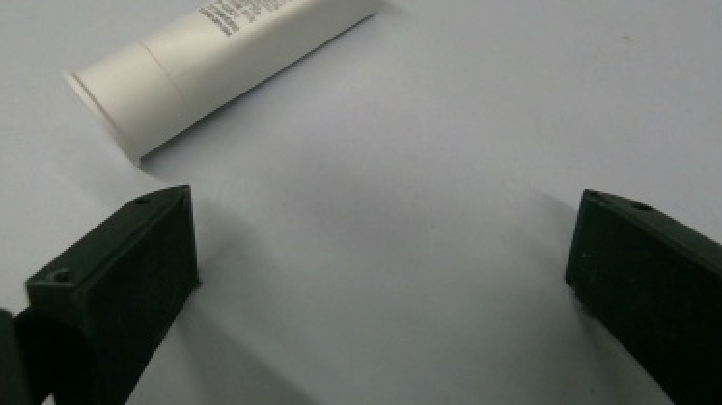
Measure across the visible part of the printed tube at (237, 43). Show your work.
Physical size: about 2.3 cm
Endpoints: (212, 2), (261, 80)
Size in the image = sqrt((261 - 212)^2 + (80 - 2)^2) = 92 px
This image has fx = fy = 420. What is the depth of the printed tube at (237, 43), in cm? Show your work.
Depth = focal length * physical size / size in the image = 420 * 2.3 / 92 = 10.5 cm
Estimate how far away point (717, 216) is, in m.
0.106
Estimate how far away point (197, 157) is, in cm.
11.3
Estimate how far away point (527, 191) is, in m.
0.109
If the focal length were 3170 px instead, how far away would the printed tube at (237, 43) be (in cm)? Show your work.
Depth = focal length * physical size / size in the image = 3170 * 2.3 / 92 = 79.2 cm
